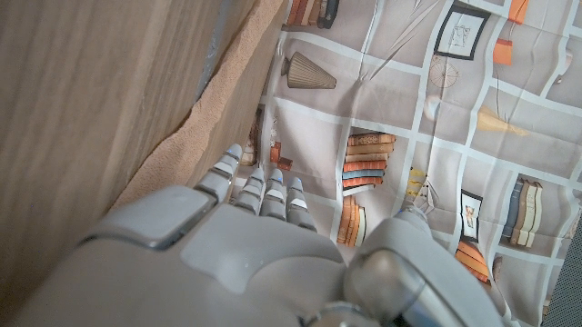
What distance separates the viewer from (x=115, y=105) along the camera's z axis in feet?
0.416

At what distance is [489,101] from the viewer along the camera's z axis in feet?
1.586

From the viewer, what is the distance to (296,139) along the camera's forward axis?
1.594 ft

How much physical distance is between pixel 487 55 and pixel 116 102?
0.712 meters

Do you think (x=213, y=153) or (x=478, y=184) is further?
(x=478, y=184)

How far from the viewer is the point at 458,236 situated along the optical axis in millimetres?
473

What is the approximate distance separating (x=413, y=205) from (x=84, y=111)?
1.820 feet

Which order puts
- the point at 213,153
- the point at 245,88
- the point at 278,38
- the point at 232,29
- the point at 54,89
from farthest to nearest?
1. the point at 278,38
2. the point at 245,88
3. the point at 213,153
4. the point at 232,29
5. the point at 54,89

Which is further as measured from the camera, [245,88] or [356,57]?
[356,57]

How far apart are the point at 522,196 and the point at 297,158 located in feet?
1.910

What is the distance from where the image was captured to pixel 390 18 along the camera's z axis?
478 mm

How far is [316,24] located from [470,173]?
0.499 metres

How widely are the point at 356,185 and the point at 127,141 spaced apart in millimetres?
462

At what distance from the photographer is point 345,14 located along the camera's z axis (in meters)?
0.472

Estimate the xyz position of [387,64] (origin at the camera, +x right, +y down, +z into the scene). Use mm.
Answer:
(225, -237, 490)

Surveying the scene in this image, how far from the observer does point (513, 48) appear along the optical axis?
0.488 metres

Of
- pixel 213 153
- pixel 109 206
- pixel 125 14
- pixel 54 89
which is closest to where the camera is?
pixel 54 89

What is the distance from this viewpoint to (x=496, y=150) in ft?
1.645

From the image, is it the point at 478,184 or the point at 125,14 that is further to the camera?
the point at 478,184

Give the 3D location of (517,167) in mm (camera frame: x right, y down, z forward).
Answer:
(564, -7, 512)

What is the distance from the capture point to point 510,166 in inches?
20.08

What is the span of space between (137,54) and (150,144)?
0.064 metres

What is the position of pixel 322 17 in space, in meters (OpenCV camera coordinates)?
(0.064, -0.328, 0.470)
